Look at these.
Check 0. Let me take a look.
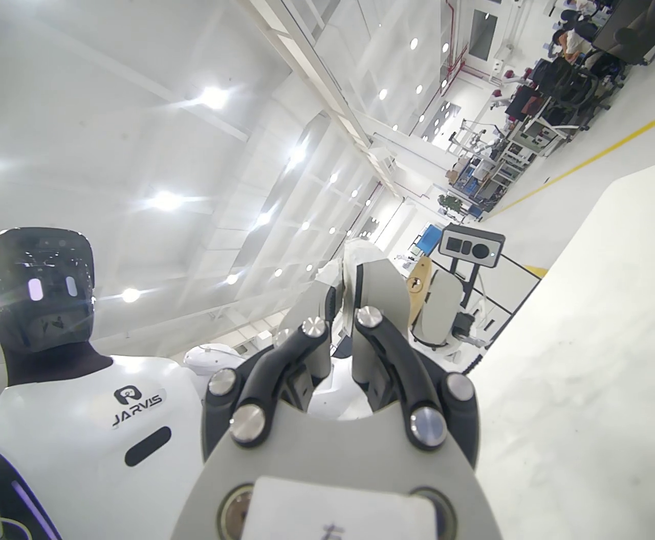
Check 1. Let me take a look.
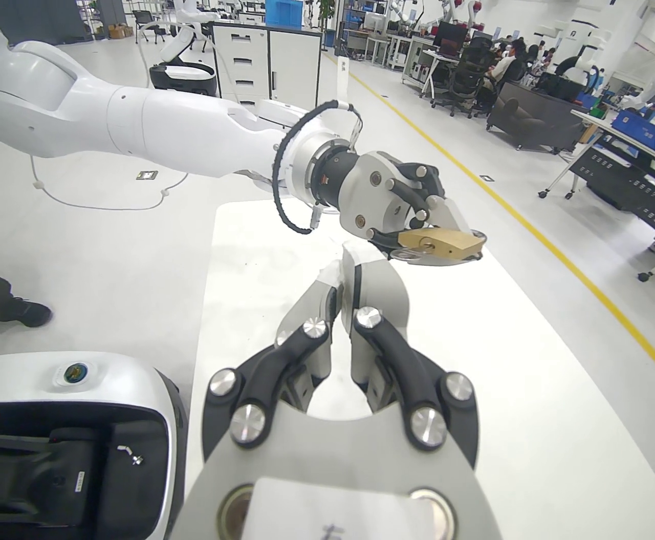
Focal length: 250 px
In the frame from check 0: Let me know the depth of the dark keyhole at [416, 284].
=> 0.21m.
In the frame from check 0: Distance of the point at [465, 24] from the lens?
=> 5.66m.
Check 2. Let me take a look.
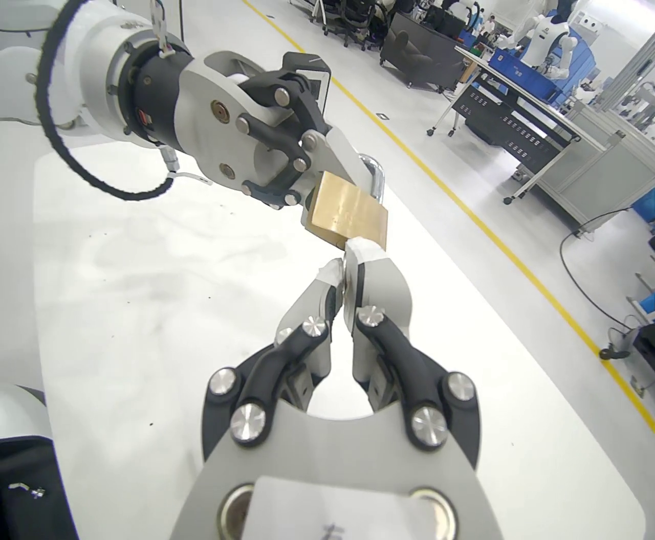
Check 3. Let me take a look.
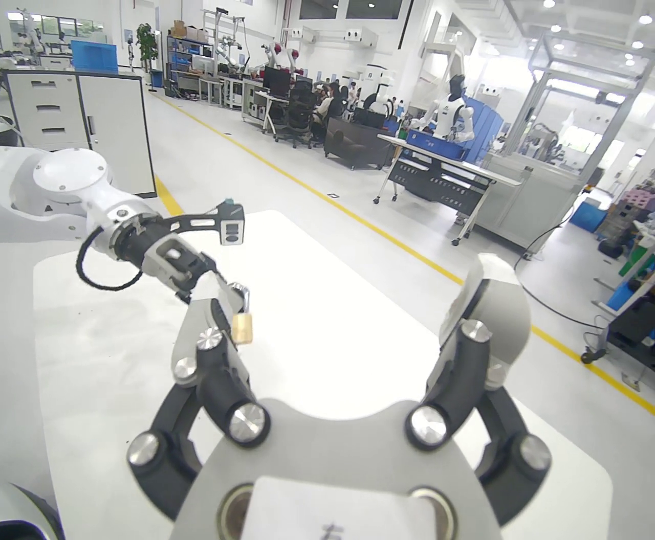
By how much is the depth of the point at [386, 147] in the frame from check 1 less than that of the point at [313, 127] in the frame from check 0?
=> 1.45m.
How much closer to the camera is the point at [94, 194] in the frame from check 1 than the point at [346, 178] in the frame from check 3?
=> 2.24m.
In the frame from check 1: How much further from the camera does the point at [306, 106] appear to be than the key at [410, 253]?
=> 2.06m.
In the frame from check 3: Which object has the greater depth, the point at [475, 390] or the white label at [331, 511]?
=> The point at [475, 390].
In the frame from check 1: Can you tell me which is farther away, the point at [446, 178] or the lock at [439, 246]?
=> The point at [446, 178].
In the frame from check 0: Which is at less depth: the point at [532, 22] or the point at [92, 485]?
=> The point at [92, 485].
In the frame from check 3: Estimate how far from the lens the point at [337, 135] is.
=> 4.49m.
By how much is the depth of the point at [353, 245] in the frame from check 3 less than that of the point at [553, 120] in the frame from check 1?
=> 1.03m.
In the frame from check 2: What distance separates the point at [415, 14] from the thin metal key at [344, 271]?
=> 5.31m.
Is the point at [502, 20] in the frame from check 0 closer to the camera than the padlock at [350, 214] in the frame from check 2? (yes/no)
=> No.
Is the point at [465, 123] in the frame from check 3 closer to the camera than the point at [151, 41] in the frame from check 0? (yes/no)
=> No.
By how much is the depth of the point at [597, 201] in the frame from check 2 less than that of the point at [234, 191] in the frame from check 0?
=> 1.50m.
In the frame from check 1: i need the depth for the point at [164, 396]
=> 0.64m.
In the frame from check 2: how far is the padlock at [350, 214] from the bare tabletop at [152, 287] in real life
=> 0.29m.
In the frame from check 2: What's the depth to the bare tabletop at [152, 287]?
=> 0.29m.
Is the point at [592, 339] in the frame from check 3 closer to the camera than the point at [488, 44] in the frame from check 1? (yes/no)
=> Yes.
